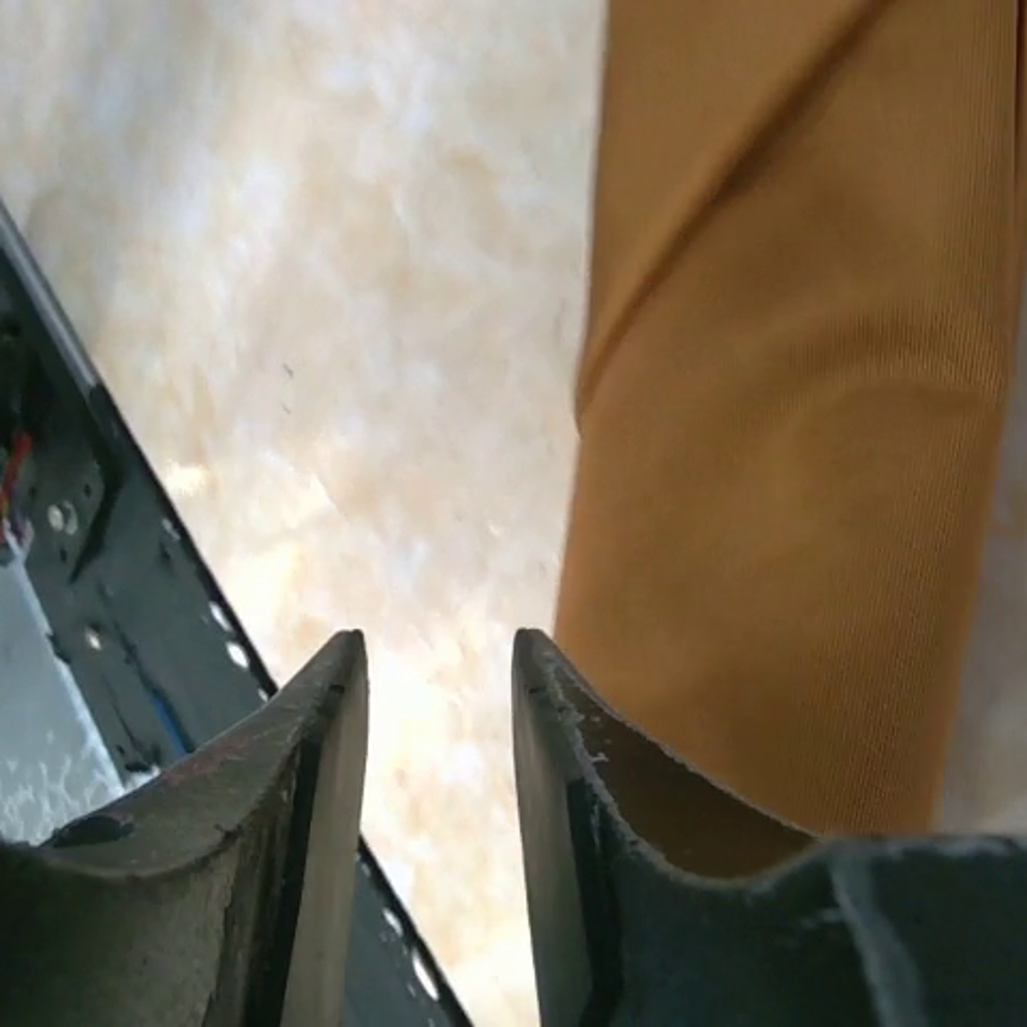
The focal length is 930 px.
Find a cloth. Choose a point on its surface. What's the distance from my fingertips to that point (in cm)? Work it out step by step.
Where the fingertips would meet: at (440, 647), depth ~ 14.9 cm
Cloth: at (826, 123), depth ~ 16.7 cm
Ahead = object depth - fingertip depth = 16.7 - 14.9 = 1.8 cm
Right of the fingertips ~ 7.0 cm
Down from the fingertips ~ -9.3 cm
Distance = sqrt(ahead**2 + right**2 + down**2) = sqrt(1.8**2 + 7.0**2 + (-9.3)**2) = 11.8 cm
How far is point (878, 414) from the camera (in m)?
0.16
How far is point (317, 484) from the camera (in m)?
0.29
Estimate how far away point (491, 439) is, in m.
0.24
